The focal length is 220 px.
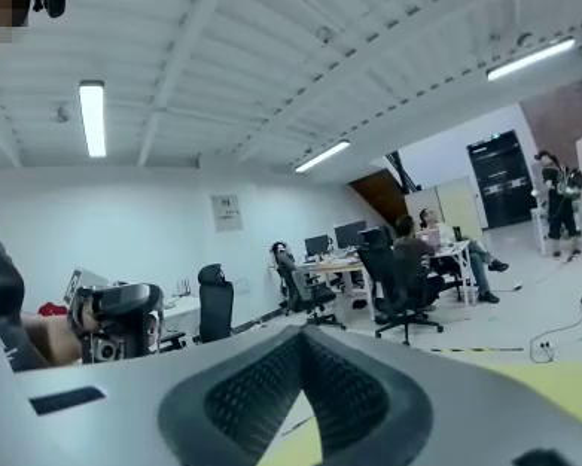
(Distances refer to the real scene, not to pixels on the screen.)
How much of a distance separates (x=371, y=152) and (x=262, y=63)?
2.98 m

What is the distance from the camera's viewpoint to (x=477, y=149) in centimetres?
630.5

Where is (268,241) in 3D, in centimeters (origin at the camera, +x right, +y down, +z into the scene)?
(-40.5, 16.3, 405.9)

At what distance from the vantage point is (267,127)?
3.02 m

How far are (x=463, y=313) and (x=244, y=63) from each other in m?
3.42

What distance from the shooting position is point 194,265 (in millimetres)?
3194

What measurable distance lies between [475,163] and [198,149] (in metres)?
8.80

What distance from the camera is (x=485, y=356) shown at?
4.067ft

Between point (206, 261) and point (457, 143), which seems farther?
point (457, 143)

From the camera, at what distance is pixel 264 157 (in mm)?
4187

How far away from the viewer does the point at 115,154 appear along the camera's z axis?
2723 millimetres

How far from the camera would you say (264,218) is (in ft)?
13.44

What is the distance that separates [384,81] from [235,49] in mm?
1915

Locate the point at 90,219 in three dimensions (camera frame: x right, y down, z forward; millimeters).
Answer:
(-2644, -141, 2408)

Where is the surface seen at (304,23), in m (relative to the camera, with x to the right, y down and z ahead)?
(0.098, -1.763, 1.449)

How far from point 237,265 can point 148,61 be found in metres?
2.94

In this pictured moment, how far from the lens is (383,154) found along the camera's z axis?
411.3 centimetres

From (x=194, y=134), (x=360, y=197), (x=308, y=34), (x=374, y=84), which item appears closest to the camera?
(x=308, y=34)

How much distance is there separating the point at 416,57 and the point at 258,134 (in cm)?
237.0

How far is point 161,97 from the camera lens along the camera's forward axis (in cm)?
175.0

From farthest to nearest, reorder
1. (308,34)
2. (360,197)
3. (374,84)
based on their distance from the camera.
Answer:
(360,197) > (374,84) > (308,34)

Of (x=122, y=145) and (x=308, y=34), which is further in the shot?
(x=122, y=145)

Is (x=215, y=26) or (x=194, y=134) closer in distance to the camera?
(x=215, y=26)
